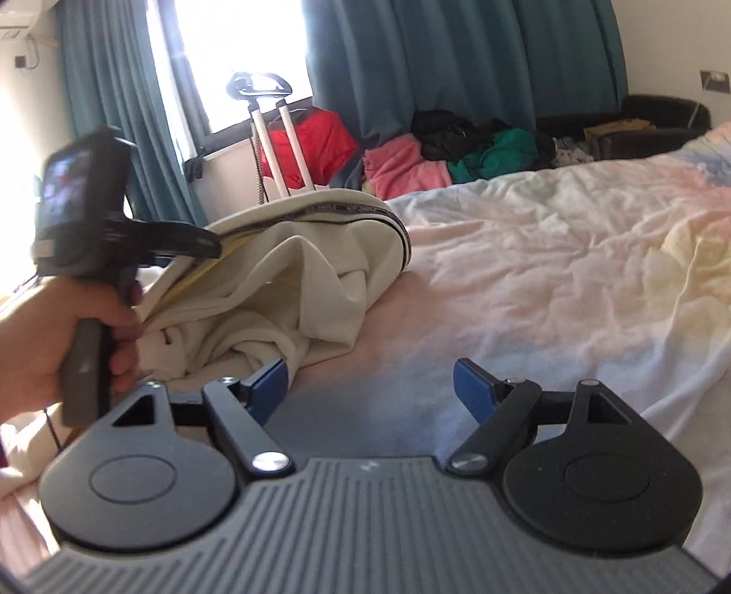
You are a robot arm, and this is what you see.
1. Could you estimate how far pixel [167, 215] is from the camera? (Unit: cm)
I'd estimate 151.8 centimeters.
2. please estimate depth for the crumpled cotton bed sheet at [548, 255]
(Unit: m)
About 0.347 meters.
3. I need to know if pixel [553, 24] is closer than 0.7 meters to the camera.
No.
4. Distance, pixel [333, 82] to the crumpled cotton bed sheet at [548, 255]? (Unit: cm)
About 129.1 centimeters, straight-line.
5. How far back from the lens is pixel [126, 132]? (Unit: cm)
132.1 centimeters or so.
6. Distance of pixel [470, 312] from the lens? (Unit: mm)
It's 298 millimeters away.
